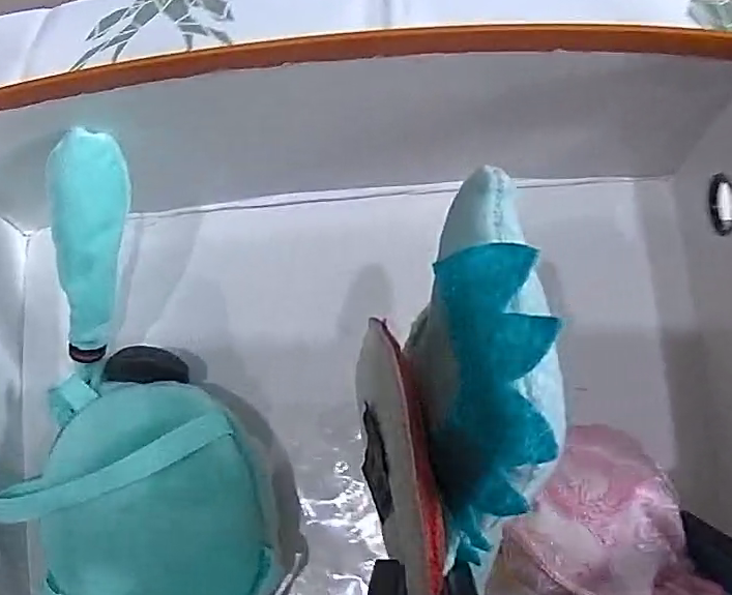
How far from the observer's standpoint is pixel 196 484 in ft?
0.83

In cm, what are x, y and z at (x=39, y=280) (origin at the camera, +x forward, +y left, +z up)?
(30.9, 13.9, 1.0)

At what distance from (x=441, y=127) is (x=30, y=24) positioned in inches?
9.31

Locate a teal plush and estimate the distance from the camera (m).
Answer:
[145, 498], 0.251 m

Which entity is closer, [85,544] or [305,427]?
[85,544]

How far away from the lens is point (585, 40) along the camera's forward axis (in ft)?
0.69

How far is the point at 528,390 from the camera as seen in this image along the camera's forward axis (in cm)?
11.3

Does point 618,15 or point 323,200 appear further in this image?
point 618,15

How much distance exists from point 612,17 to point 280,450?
0.25 m

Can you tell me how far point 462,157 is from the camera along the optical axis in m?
0.29

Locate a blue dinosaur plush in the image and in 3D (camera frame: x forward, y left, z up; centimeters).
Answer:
(498, 352), at (11.7, -2.0, -0.8)

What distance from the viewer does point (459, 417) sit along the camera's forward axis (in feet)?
0.39

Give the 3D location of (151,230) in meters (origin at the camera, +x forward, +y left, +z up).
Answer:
(0.314, 0.089, 0.029)

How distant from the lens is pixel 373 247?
307 millimetres

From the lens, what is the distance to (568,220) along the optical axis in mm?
306

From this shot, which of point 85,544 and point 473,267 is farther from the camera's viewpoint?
point 85,544

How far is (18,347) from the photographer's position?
299 mm

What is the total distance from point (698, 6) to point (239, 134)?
24.1 centimetres

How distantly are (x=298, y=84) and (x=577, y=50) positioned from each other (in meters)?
0.08
